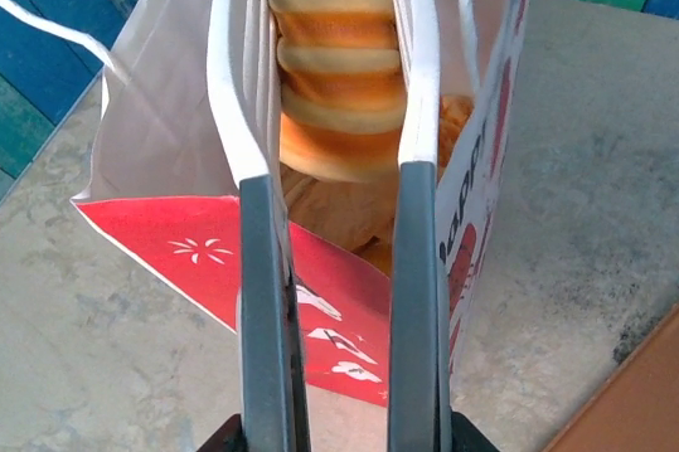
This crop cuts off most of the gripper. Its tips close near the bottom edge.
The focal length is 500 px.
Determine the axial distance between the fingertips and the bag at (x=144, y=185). That'd be 106 mm.
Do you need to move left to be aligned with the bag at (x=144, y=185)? yes
